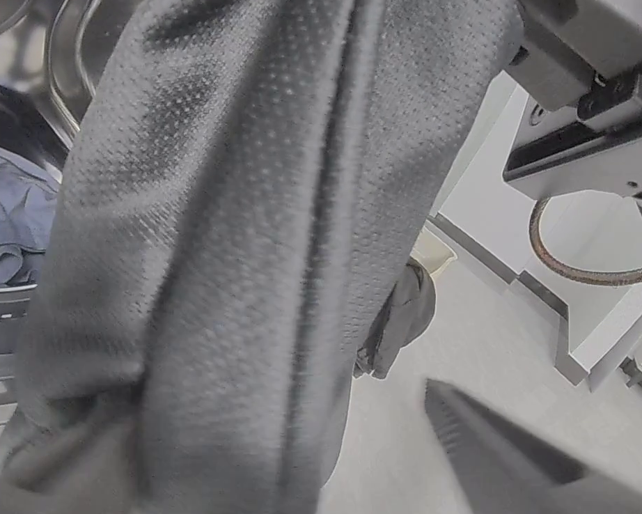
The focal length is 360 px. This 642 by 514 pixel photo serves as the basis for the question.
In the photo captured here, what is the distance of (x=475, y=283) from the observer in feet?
6.402

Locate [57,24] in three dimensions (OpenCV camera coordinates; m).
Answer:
(-0.293, -0.249, 0.286)

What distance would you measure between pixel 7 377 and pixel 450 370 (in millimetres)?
1168

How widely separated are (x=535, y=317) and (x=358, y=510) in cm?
184.5

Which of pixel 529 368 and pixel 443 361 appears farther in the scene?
pixel 529 368

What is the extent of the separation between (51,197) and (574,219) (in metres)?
2.493

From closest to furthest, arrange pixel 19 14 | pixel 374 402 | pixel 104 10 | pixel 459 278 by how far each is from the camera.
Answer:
pixel 19 14
pixel 104 10
pixel 374 402
pixel 459 278

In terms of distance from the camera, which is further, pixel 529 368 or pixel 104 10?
pixel 529 368

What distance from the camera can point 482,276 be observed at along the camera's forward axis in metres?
2.158

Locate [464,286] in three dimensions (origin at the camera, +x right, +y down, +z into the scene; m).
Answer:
(0.736, 0.164, 1.832)

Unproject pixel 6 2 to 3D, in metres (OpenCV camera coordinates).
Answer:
(-0.325, -0.251, 0.231)

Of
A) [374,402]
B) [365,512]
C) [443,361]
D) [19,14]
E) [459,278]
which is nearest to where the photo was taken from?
[19,14]

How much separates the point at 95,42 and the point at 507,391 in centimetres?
148.1

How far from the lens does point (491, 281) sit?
217.6 cm

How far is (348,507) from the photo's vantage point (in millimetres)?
613

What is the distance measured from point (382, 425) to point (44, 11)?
96.3 centimetres

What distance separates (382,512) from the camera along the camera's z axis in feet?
2.069

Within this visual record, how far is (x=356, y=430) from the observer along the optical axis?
77.2 centimetres

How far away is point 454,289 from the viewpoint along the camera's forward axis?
1.727m

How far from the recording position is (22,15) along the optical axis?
0.826ft

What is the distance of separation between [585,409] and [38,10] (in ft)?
6.989

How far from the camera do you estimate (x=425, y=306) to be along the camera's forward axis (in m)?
0.701
